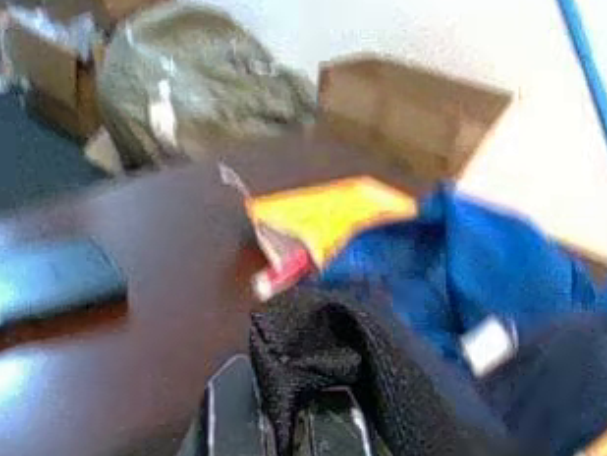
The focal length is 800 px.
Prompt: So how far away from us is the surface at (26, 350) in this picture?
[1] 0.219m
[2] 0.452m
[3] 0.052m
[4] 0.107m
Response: [2] 0.452m

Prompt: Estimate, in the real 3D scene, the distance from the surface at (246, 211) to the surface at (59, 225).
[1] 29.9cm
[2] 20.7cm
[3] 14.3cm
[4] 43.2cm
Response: [3] 14.3cm

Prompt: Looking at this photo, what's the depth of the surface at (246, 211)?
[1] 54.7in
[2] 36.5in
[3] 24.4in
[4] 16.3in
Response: [3] 24.4in

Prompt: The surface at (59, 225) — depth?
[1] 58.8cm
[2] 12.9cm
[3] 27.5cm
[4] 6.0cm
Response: [1] 58.8cm

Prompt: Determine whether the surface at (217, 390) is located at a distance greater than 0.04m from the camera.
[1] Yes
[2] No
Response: [1] Yes

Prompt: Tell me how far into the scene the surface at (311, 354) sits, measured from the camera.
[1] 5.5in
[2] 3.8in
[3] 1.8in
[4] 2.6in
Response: [2] 3.8in

